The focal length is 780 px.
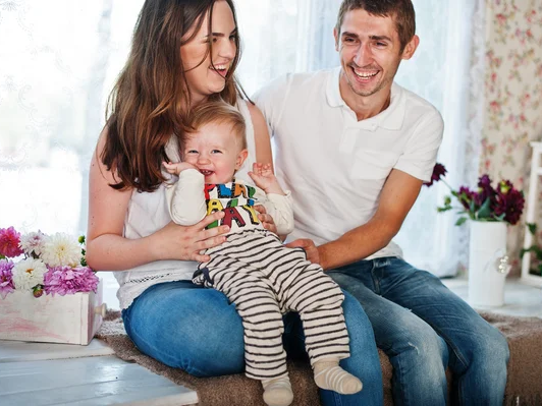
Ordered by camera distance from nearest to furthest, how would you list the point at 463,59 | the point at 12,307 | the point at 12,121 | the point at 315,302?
1. the point at 315,302
2. the point at 12,307
3. the point at 12,121
4. the point at 463,59

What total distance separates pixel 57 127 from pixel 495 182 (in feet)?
7.15

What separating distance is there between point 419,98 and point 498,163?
1691mm

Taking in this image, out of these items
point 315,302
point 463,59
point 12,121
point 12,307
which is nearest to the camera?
point 315,302

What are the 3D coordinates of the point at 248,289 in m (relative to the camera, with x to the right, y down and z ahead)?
(-0.05, 0.19, 1.70)

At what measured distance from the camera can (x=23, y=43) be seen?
102 inches

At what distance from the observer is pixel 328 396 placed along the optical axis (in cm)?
178

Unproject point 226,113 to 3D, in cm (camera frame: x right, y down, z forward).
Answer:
(-11, -21, 188)

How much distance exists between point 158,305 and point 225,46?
66 cm

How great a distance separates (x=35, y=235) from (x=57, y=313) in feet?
0.74

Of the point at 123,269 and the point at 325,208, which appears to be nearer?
the point at 123,269

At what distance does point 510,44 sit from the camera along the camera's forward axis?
151 inches

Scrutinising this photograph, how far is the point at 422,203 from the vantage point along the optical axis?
3.80 m

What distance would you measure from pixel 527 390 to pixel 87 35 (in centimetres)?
187

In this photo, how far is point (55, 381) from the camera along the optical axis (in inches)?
69.3

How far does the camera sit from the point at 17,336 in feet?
6.75

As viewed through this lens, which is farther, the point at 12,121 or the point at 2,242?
the point at 12,121

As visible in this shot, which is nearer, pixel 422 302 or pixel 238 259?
pixel 238 259

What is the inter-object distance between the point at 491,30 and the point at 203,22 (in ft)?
7.37

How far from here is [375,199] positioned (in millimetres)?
2285

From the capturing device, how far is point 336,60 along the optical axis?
11.1 ft

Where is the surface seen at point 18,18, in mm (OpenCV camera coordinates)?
(-823, -602, 2575)

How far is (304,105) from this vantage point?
229 centimetres
